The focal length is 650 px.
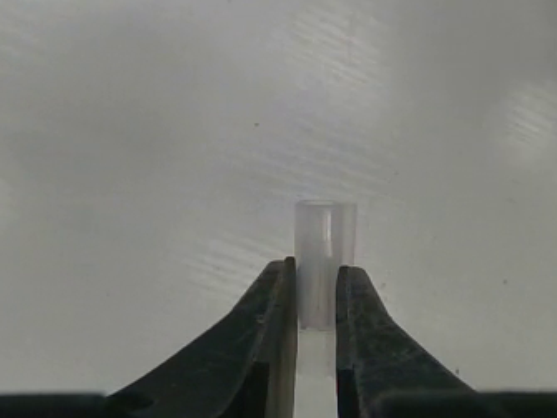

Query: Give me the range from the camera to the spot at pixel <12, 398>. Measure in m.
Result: 0.036
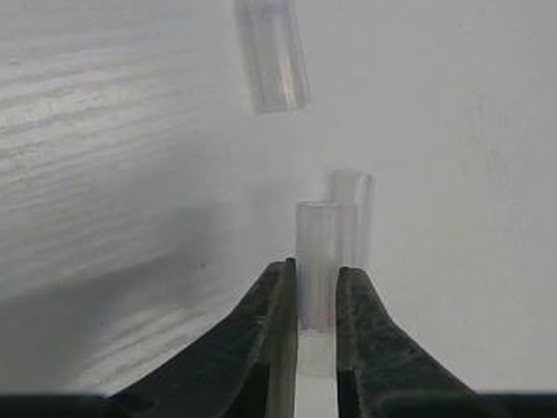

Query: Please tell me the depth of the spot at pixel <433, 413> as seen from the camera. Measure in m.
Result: 0.034
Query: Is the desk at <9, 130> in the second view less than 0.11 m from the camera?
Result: No.
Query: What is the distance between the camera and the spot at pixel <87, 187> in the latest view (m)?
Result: 0.150
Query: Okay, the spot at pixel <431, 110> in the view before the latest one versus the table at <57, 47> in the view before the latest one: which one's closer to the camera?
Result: table at <57, 47> in the view before the latest one
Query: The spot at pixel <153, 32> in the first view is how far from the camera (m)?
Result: 0.213
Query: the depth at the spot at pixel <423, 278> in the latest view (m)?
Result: 0.219
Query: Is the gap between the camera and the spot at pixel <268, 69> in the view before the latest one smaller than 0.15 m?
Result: No.
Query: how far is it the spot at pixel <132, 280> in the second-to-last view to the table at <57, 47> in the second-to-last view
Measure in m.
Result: 0.081
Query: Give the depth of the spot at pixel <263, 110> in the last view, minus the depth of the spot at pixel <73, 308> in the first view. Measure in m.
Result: -0.054
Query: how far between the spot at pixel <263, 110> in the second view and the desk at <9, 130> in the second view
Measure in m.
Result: 0.064
